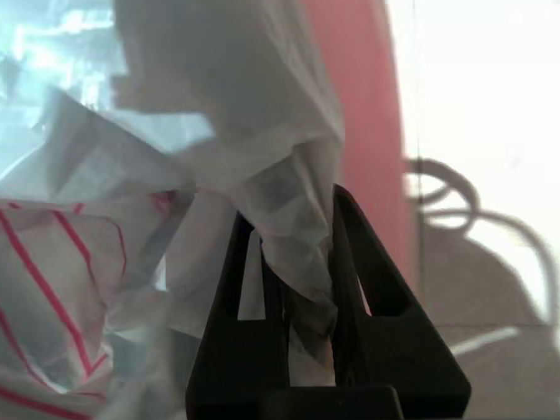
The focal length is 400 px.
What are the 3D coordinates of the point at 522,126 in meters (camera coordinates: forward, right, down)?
(0.322, 0.192, -0.066)

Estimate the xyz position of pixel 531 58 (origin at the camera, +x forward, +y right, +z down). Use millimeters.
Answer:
(309, 192, -115)

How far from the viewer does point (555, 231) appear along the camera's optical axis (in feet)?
1.108

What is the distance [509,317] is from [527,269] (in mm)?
48

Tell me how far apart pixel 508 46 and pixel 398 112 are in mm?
92

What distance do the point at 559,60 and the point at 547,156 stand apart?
0.238 feet

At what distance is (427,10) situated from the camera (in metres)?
0.313

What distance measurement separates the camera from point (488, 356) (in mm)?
376

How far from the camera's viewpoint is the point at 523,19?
0.303 m

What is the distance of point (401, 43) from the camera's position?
323mm

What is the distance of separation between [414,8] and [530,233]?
20.9 centimetres

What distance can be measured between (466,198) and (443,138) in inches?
2.17

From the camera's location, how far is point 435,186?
34.7 centimetres

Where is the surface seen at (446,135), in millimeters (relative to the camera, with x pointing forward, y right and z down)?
(335, 137, -61)

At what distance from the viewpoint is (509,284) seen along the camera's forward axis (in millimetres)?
356

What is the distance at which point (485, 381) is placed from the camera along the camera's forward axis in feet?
1.254

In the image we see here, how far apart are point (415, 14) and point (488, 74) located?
2.94 inches

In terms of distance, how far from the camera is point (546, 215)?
0.336m
